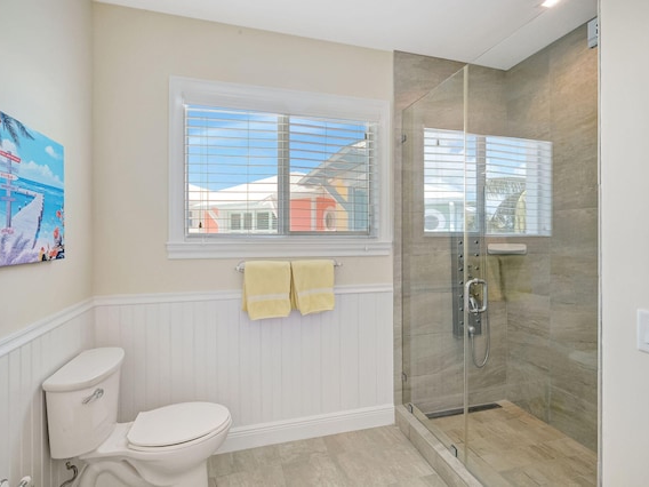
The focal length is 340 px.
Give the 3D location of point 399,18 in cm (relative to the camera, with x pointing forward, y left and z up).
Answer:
(197, -43, 129)

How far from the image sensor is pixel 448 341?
215 centimetres

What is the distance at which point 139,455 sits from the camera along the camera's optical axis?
1.41m

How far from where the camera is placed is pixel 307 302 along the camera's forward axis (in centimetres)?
208

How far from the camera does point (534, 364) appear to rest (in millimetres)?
2059

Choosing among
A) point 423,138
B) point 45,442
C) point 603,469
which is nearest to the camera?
point 603,469

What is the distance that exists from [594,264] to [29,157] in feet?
7.84

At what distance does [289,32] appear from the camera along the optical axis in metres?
2.10

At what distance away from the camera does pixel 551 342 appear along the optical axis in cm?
197

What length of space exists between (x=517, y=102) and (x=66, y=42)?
2282mm

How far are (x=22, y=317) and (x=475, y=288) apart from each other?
2167 mm

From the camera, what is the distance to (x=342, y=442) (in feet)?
6.96

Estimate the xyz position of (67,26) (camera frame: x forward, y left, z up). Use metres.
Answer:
(1.54, 1.18, 1.00)

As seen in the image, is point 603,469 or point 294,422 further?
point 294,422

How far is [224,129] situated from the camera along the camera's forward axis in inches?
80.7

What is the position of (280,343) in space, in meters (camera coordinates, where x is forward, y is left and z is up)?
(2.13, 0.28, -0.63)

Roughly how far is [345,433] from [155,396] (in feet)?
3.93

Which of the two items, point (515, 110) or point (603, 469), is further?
point (515, 110)

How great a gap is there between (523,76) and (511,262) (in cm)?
104

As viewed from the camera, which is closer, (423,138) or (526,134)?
(526,134)

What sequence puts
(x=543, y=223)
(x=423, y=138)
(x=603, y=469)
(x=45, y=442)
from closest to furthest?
(x=603, y=469)
(x=45, y=442)
(x=543, y=223)
(x=423, y=138)

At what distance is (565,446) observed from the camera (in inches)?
70.2

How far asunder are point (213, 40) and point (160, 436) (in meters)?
2.11
